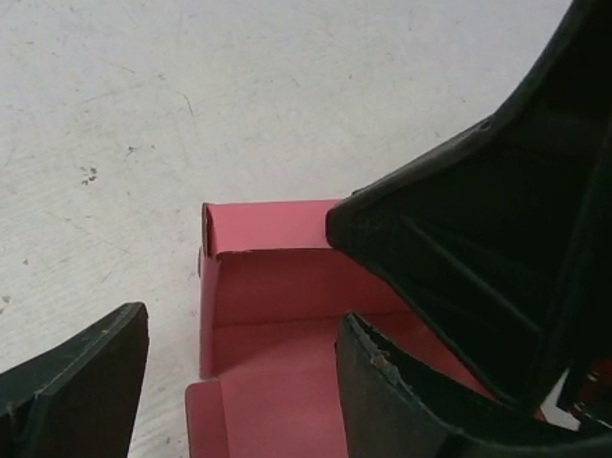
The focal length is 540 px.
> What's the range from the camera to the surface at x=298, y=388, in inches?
8.9in.
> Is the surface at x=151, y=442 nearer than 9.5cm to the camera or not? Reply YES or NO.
NO.
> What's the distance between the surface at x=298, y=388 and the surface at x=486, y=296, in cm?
12.3cm.
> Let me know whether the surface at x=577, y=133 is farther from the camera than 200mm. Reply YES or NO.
NO.
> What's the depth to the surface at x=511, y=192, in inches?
4.4in.
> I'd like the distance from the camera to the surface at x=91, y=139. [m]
0.279m.
